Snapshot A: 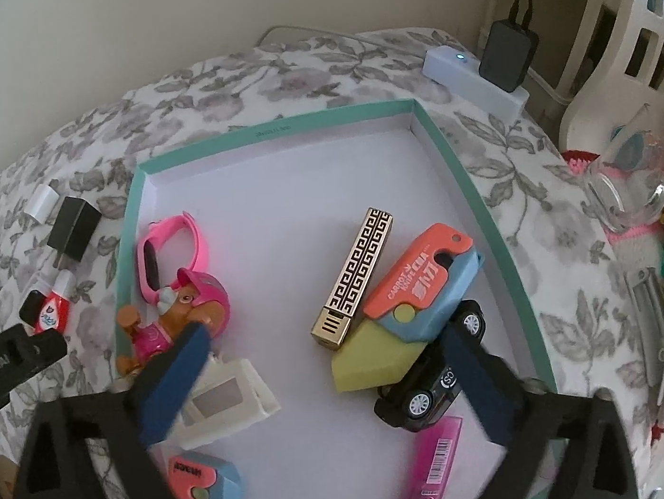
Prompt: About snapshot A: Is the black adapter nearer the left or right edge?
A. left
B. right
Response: B

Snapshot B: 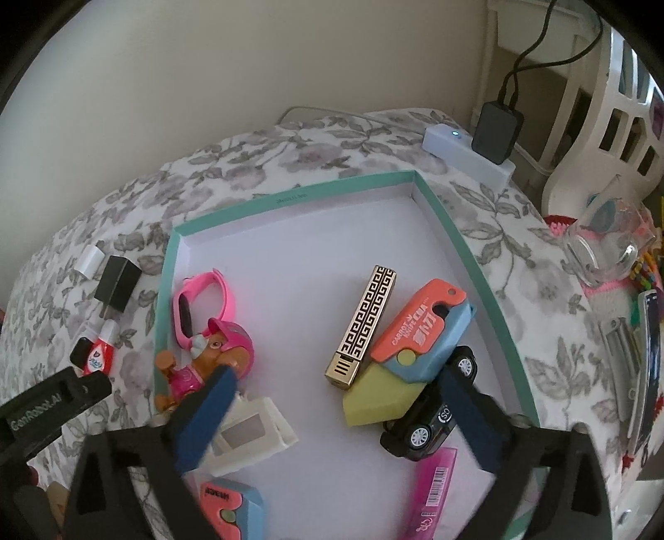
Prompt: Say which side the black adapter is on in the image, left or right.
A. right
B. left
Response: A

